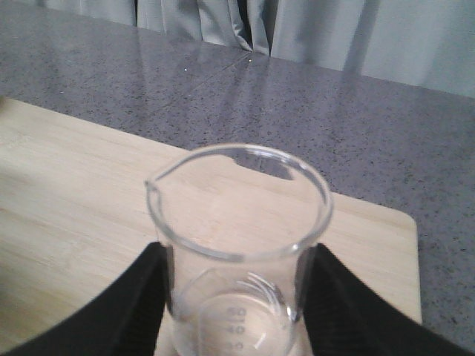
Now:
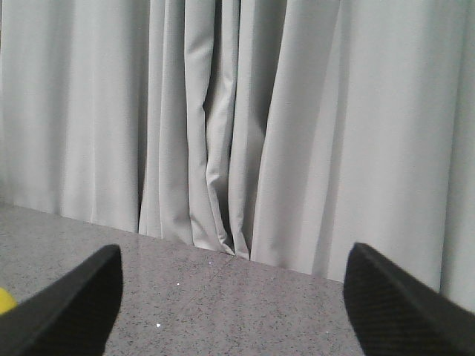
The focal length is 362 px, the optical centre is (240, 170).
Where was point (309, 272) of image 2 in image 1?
[341, 68]
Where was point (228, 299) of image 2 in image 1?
[245, 85]
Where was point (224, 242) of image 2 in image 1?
[240, 34]
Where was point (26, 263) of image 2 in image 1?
[4, 42]
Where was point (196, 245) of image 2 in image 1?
[206, 40]
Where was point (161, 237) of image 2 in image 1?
[164, 31]
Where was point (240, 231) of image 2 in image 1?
[260, 16]
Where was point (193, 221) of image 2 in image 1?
[201, 9]
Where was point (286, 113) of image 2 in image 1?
out of view
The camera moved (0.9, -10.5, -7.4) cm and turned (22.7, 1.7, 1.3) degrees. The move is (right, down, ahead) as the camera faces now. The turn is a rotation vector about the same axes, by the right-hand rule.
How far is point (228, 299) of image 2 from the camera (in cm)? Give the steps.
Match in image 1: (245, 85)
Lens distortion: small
Corrected for the turn = (245, 85) rotated by (-22.7, -1.7, -1.3) degrees = (234, 231)
Disparity in y = 231 - 299 = -68 px
Pixels from centre = 231 - 170 = 61 px
Depth = (focal length × move down - pixels from centre × move ahead) / disparity = (362 × (-10.5) - 61 × (-7.4)) / (-68) = (-3801 - (-451.4)) / (-68) = -3349.6 / (-68) = 49.3 cm
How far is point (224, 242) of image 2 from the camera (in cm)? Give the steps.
Match in image 1: (240, 34)
Lens distortion: small
Corrected for the turn = (240, 34) rotated by (-22.7, -1.7, -1.3) degrees = (228, 183)
Disparity in y = 183 - 242 = -59 px
Pixels from centre = 183 - 170 = 13 px
Depth = (focal length × move down - pixels from centre × move ahead) / disparity = (362 × (-10.5) - 13 × (-7.4)) / (-59) = (-3801 - (-96.2)) / (-59) = -3704.8 / (-59) = 62.8 cm
